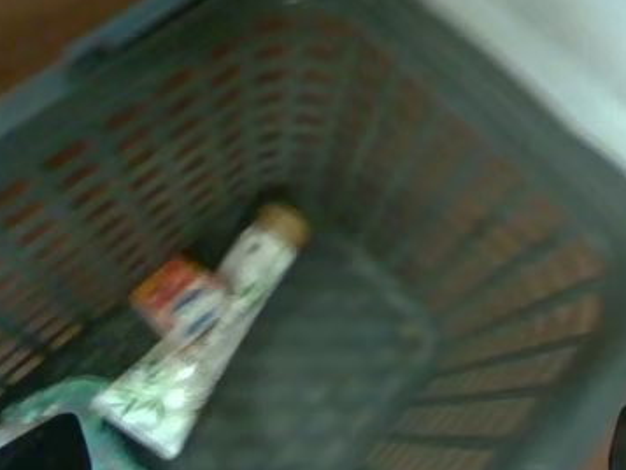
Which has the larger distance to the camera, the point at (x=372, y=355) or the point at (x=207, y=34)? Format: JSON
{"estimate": "point at (x=372, y=355)"}
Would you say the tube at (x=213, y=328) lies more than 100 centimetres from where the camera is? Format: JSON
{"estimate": false}
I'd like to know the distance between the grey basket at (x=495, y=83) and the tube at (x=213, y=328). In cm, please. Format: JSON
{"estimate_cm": 28.3}
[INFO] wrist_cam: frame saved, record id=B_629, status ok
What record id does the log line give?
B_629
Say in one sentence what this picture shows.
A blurry view down into a dark grey plastic basket holding a few small items, including a white tube with a gold-brown cap.
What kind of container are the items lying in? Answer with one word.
Basket
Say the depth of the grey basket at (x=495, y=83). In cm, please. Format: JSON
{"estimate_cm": 30.7}
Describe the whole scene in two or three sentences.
The camera looks down into a dark grey plastic basket with slotted sides. A white tube with green markings and a gold-brown cap lies inside next to a small red, orange and white item, and part of a teal object shows at the lower left. Most of the basket floor is empty, and the picture is blurry.
